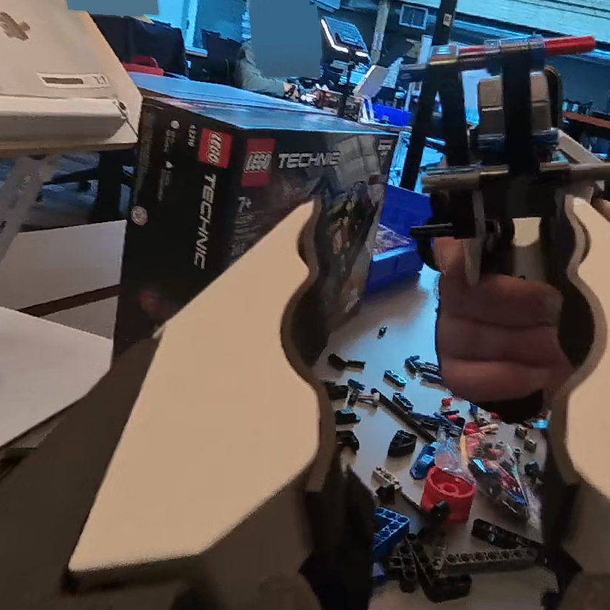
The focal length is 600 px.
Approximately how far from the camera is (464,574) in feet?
1.001

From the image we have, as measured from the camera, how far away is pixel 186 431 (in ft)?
0.272

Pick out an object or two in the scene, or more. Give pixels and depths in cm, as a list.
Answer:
- desk (504,588): 30.7 cm

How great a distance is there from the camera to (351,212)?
1.730 ft

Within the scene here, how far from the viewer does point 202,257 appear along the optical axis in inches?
15.32

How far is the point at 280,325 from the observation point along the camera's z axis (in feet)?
0.319

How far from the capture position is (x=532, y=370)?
0.271 m

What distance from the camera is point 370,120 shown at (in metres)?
3.753
